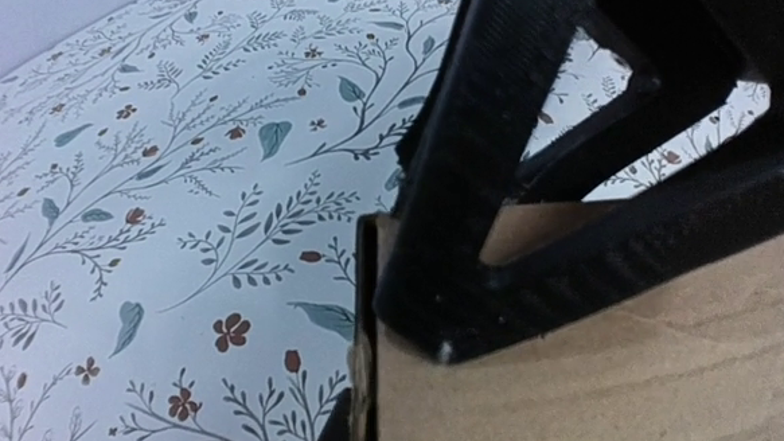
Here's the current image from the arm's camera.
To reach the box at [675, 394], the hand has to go right.
